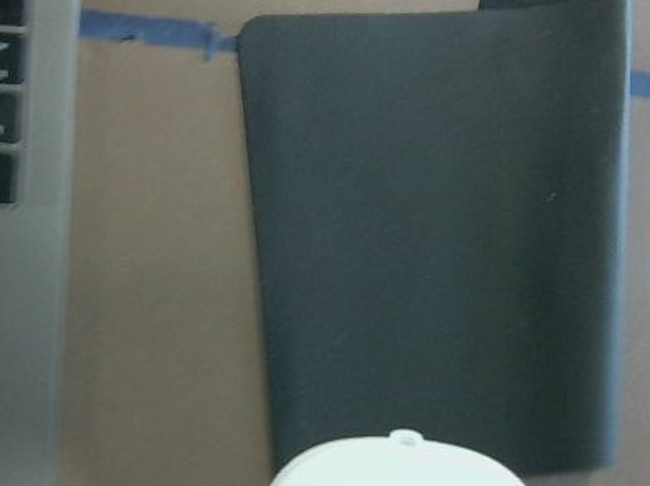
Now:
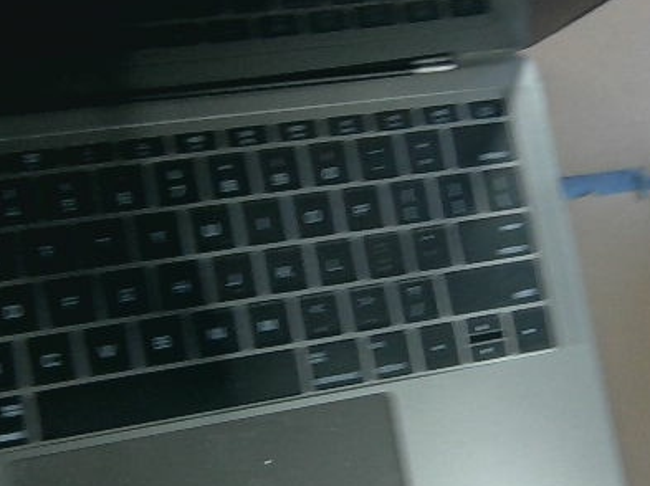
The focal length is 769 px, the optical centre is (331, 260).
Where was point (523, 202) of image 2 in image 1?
[19, 20]
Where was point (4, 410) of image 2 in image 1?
out of view
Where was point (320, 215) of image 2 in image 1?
out of view
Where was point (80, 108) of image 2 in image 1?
out of view
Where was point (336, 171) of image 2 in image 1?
out of view
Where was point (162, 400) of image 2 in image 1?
out of view
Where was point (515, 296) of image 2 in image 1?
out of view
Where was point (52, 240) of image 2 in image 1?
out of view
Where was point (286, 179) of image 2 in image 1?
out of view
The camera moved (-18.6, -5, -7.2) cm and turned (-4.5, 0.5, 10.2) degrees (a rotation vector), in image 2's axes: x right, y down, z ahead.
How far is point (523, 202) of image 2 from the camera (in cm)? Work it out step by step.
In image 1: (19, 20)
Lens distortion: small
Without the rotation = (19, 20) rotated by (4.5, -0.5, -10.2) degrees = (-41, 13)
Disparity in x = -41 - 523 = -564 px
Pixels from centre = -41 - 331 = -372 px
Depth = (focal length * move right - pixels from centre * move ahead) / disparity = (769 * (-18.6) - (-372) * (-7.2)) / (-564) = (-14303.4 - 2678.4) / (-564) = -16981.8 / (-564) = 30.1 cm
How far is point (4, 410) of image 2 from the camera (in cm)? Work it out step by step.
In image 1: out of view, so can't triangulate
Depth ~ 26.1 cm
